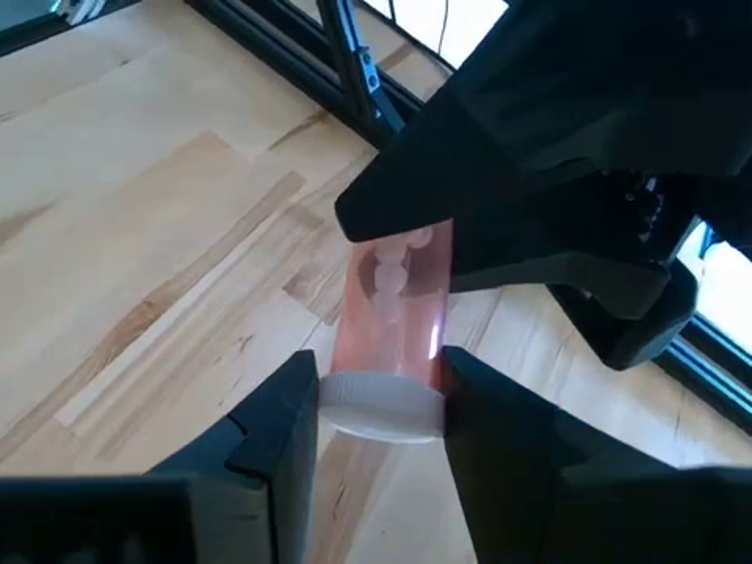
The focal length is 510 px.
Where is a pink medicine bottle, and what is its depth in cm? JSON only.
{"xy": [381, 398], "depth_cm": 9.0}
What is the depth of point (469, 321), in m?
0.398
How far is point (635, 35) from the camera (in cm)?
9.0
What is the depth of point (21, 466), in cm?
25.1
